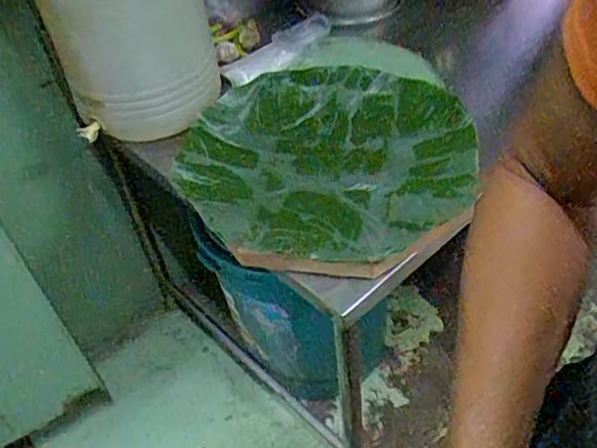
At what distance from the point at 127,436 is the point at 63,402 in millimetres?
180

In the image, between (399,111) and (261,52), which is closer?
(399,111)

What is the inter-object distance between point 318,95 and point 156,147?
302mm

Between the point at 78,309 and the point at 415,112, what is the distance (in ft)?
2.961

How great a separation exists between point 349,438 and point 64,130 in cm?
92.7

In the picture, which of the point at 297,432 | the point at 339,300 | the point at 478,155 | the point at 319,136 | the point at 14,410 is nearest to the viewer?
the point at 339,300

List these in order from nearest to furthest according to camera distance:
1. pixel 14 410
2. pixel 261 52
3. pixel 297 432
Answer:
1. pixel 261 52
2. pixel 14 410
3. pixel 297 432

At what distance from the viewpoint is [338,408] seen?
1.395m

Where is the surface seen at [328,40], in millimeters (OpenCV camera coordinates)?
(58, -357, 1121)

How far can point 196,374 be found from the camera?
1525 millimetres

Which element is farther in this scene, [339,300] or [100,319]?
[100,319]

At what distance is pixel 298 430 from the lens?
1403 mm

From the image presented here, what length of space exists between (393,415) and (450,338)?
0.819 ft

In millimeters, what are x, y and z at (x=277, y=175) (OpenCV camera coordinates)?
(-32, -75, 902)

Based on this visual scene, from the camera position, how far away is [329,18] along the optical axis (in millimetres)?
1126

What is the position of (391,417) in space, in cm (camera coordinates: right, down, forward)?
(22.3, 46.7, 139.4)

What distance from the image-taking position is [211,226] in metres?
0.846

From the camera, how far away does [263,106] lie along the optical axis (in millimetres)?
1017

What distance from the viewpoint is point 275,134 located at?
990 millimetres

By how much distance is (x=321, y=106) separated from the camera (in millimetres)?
1024

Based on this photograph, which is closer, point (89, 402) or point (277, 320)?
point (277, 320)

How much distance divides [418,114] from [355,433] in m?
0.785

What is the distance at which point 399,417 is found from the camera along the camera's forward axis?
1393 mm
